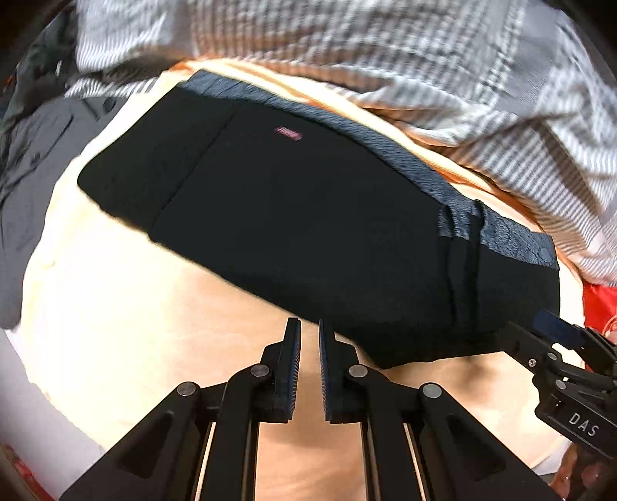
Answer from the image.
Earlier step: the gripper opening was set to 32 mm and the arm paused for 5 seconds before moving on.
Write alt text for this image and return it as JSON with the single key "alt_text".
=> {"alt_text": "Black gripper jaws in front of a folded black garment lying on a peach cloth, with checked fabric behind it."}
State how much farther from the camera the point at 290,253 is than the point at 398,397. Reply in plain English.
=> Relative to the camera, the point at 290,253 is deeper than the point at 398,397 by 5 in.
How far away does the point at 442,216 sit from the point where this was shot? Reply in plain English.
=> Measured from the camera, the point at 442,216 is 9 in away.
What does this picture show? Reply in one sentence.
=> It shows a gripper's-eye view of a folded black piece of clothing resting on a peach cloth among other fabrics.
What distance separates the point at 238,177 from the camera? Reply in plain English.
=> Along the camera's viewing axis, the point at 238,177 is 7 in out.
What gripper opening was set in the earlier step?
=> The gripper opening was set to 32 mm.
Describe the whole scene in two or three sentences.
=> A folded black garment with a textured dark grey-blue band along one edge lies on a pale peach cloth. Around it are a grey and white checked fabric, a dark grey cloth on the left and a bit of red at the right edge. Black gripper jaws reach in from the bottom, and another black device marked "DAS" is at the lower right.
Estimate the camera's range to the peach sheet at 135,308. Reply in plain English.
=> The z-distance from the camera to the peach sheet at 135,308 is 6 in.
